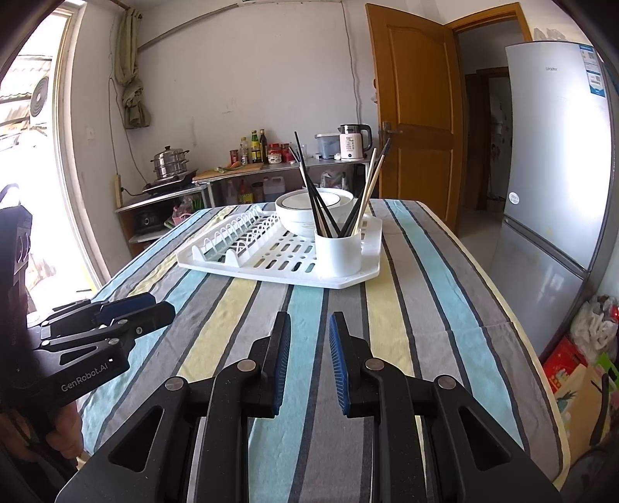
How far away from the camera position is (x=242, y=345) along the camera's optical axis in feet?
0.840

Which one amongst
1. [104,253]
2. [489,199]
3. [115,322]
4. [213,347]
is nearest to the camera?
[115,322]

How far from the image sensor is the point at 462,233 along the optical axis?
2.034m

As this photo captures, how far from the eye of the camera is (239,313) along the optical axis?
30.6 cm

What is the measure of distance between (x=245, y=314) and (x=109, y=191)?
1.605m

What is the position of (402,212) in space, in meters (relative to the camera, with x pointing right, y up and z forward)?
(0.251, 0.124, 0.587)

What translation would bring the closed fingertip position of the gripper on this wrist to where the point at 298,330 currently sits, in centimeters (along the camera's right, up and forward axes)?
(-1.2, -4.7, 14.4)

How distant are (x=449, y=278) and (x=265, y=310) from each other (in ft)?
0.935

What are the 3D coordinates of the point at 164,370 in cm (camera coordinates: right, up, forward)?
(-16.6, -12.8, 21.9)

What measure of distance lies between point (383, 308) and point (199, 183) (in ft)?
4.481

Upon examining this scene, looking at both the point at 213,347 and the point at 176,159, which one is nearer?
the point at 213,347

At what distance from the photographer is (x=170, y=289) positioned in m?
0.362

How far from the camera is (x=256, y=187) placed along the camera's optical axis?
66.58 inches

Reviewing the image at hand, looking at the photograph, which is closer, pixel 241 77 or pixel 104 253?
pixel 104 253

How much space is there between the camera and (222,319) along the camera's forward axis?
0.296 meters

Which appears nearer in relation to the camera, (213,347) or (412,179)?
(213,347)

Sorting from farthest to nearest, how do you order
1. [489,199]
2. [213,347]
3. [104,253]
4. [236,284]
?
1. [489,199]
2. [104,253]
3. [236,284]
4. [213,347]

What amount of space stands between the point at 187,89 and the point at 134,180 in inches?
32.82

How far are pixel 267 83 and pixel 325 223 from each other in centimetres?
169.5

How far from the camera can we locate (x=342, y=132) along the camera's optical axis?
1336 millimetres

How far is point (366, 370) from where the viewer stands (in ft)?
0.247

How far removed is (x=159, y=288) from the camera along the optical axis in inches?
14.47

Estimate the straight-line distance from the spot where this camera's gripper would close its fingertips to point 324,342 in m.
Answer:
0.138

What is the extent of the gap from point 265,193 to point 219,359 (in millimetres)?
1590

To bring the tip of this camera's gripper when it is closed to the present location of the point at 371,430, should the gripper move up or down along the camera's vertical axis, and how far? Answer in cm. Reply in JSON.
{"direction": "down", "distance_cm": 10.8}

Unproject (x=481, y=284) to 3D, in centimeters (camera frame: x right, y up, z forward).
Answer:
(27.8, -3.9, 30.5)

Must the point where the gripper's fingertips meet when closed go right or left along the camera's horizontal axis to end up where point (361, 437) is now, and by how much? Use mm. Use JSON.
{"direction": "right", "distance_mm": 44}
